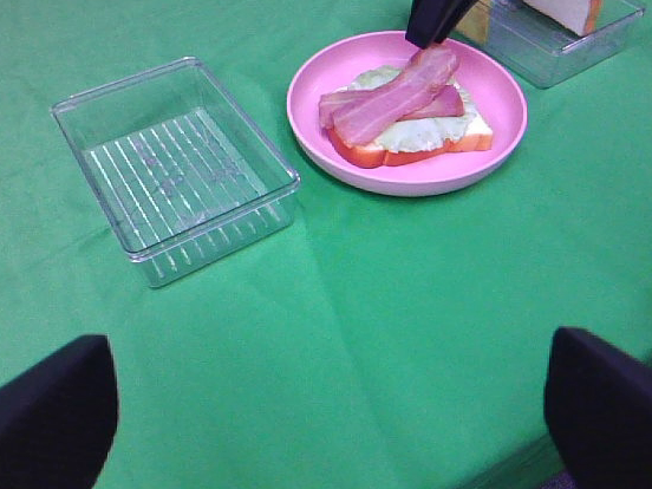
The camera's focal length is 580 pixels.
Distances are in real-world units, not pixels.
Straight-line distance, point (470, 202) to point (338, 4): 0.328 m.
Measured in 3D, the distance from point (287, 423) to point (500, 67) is 0.374 m.
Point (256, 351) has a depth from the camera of 0.396 m.
